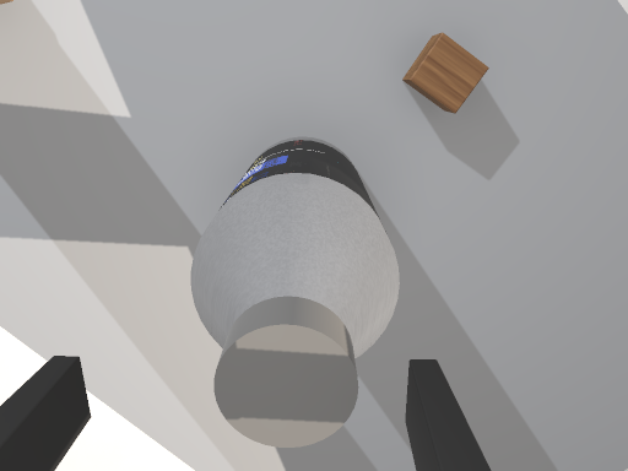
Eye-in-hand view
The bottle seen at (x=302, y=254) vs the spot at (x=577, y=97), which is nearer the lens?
Looks like the bottle seen at (x=302, y=254).
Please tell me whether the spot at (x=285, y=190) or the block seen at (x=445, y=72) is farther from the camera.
Looks like the block seen at (x=445, y=72).
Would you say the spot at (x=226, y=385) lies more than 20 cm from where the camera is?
No
